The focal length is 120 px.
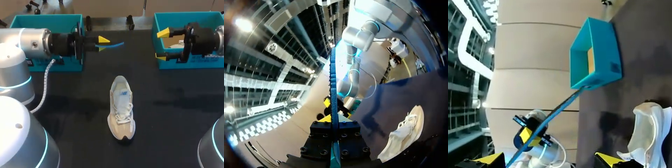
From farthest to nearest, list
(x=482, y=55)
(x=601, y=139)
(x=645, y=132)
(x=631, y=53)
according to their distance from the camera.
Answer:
(x=482, y=55) > (x=601, y=139) > (x=631, y=53) > (x=645, y=132)

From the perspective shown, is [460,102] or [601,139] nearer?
[601,139]

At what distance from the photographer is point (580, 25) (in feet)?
6.573

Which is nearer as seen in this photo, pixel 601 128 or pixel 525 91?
pixel 601 128

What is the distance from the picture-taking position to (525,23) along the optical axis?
1847 mm

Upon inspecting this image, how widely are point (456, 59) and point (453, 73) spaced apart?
2.182 feet

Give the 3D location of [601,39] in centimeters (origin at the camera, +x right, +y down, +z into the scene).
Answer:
(18.7, -20.9, 51.9)

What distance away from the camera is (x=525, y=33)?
189.5 cm

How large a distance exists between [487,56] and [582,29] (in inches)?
263.85

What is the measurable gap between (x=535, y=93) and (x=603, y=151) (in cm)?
138.7

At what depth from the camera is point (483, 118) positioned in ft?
19.510

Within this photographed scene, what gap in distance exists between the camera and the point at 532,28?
6.203 feet

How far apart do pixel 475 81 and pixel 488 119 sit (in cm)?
492.3

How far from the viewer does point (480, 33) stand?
485.9 cm

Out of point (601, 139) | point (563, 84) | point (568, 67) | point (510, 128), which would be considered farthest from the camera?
point (568, 67)

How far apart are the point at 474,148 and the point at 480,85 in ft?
12.172

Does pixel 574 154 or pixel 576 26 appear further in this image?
pixel 576 26

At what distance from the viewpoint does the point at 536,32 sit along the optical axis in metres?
1.916

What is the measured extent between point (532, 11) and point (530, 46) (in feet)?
2.121

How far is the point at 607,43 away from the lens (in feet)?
1.710

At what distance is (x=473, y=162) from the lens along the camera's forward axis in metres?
0.061

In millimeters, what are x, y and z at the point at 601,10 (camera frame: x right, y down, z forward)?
(779, -1431, 1969)

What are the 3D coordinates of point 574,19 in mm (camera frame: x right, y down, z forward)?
(263, -1131, 1953)
